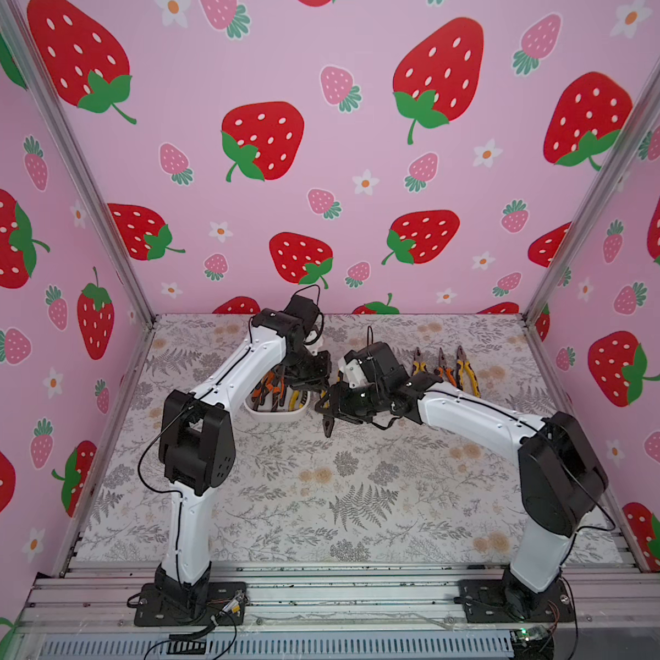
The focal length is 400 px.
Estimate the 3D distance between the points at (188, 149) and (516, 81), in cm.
69.5
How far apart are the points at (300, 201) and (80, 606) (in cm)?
97.6
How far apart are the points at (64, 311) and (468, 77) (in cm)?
96.6
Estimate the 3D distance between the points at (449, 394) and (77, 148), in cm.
91.3
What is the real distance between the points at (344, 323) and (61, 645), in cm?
96.2
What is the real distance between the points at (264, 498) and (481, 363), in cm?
69.0
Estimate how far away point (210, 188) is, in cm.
96.4
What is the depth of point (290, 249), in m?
1.096
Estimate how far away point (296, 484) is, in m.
0.902
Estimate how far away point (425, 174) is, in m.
0.938
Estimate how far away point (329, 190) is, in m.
0.970
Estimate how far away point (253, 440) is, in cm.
97.3
